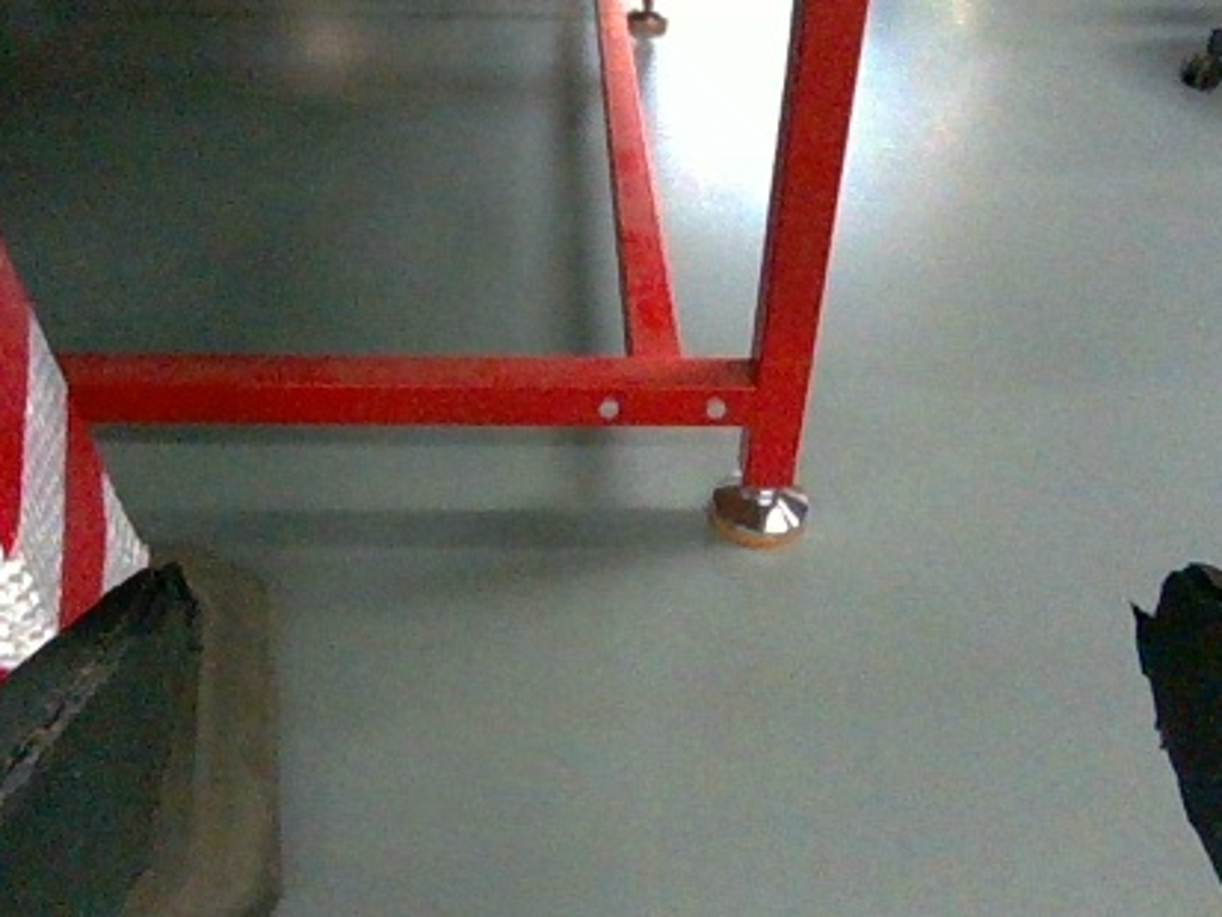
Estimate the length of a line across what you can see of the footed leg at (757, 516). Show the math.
Physical span ~ 7.8 cm
Edges: (708, 511), (805, 522)
Span in pixels = sqrt((805 - 708)**2 + (522 - 511)**2) = 98 px
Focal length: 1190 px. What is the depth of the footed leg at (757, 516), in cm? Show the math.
Distance = focal length * physical span / span in pixels = 1190 * 7.8 / 98 = 94.7 cm
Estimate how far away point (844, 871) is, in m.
0.718
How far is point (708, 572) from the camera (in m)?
0.932
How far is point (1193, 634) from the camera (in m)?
0.094
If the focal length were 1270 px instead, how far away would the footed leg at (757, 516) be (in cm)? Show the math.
Distance = focal length * physical span / span in pixels = 1270 * 7.8 / 98 = 101.1 cm
